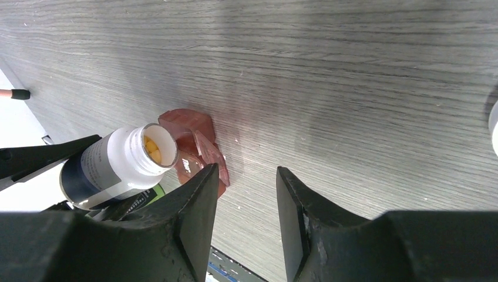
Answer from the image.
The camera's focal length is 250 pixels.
In the left-right direction, how far is the bottle seen at 120,167 from the fingers?
=> 8.5 centimetres left
How far in the gripper's pointing direction does the bottle seen at 120,167 lie beyond the fingertips?
=> around 1.3 centimetres
